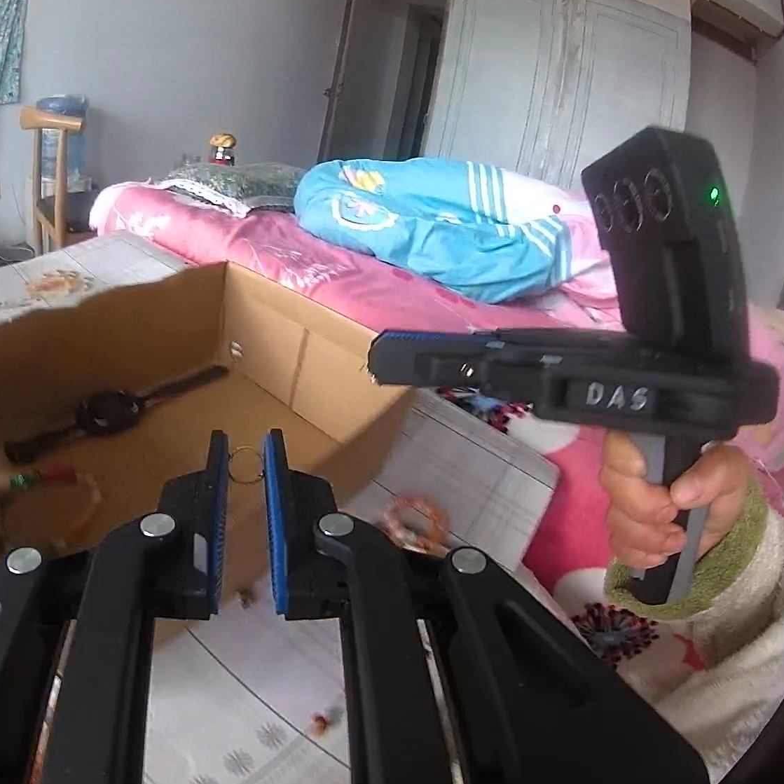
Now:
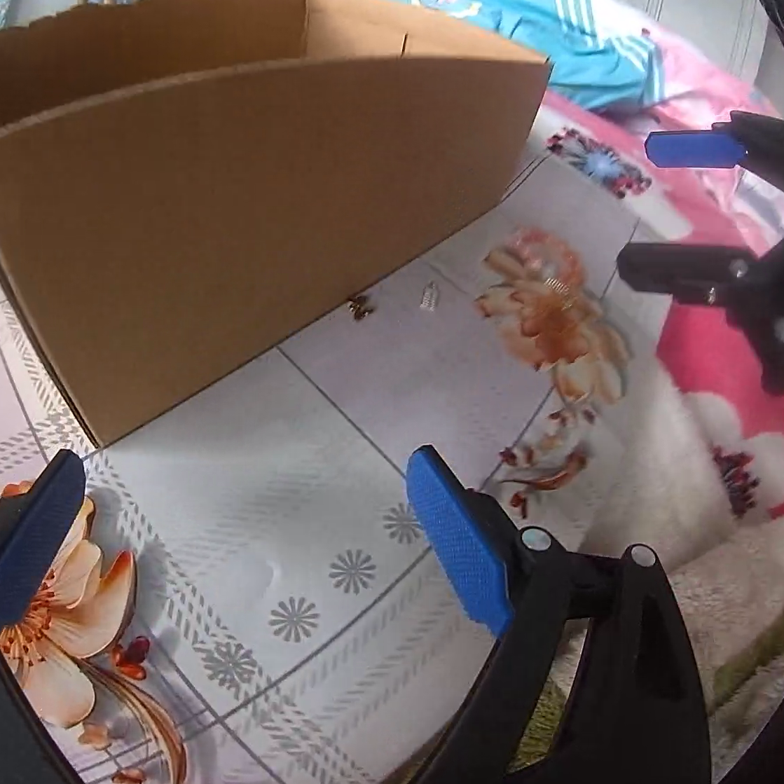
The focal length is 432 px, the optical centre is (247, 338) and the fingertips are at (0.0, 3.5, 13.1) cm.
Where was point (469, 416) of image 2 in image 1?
[324, 669]
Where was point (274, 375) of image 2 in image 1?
[187, 649]
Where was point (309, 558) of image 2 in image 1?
[210, 753]
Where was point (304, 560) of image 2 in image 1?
[207, 754]
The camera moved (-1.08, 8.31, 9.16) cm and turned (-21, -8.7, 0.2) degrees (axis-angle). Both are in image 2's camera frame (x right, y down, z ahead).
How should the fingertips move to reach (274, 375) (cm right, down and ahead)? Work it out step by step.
Same point in image 1: (187, 649)
Lens distortion: too large to triangulate
Depth ≈ 16.8 cm
Right of the camera = (x - centre x) · depth / focal length = (274 - 247) · 16.8 / 432 = 1.1 cm
Down from the camera = (y - centre y) · depth / focal length = (375 - 338) · 16.8 / 432 = 1.4 cm
Offset = (right, down, depth) - fingertips = (1.1, 1.4, 16.8) - (0.0, 3.5, 13.1) = (1.1, -2.1, 3.7) cm
Between the fingers? no
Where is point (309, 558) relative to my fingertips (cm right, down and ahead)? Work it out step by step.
Same point in image 1: (210, 753)
Lens distortion: too large to triangulate
Depth ≈ 12.4 cm
Right of the camera ≈ 2.0 cm
Down from the camera ≈ 7.0 cm
Offset = (right, down, depth) - fingertips = (2.0, 7.0, 12.4) - (0.0, 3.5, 13.1) = (2.0, 3.5, -0.7) cm
Between the fingers? no
